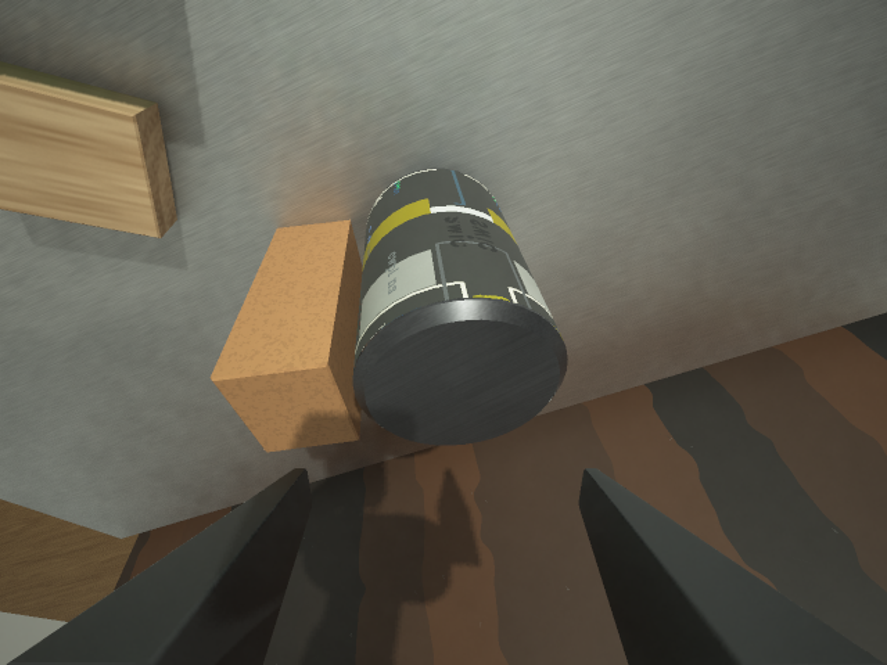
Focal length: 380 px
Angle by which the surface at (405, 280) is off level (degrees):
90
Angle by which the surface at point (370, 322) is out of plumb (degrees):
0
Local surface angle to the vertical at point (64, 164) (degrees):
90
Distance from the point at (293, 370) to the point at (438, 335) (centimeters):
5
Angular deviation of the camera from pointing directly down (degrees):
43
